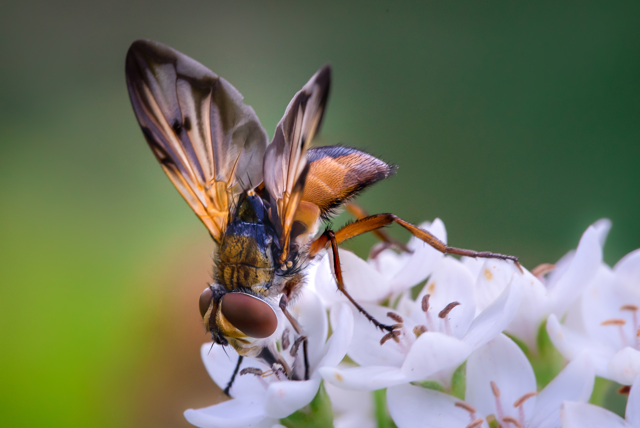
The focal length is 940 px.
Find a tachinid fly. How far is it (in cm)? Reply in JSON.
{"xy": [256, 190], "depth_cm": 2.6}
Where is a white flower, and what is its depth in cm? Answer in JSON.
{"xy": [425, 331], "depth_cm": 2.4}
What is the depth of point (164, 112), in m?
0.03
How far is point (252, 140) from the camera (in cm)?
2.7
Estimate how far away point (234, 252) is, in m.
0.03
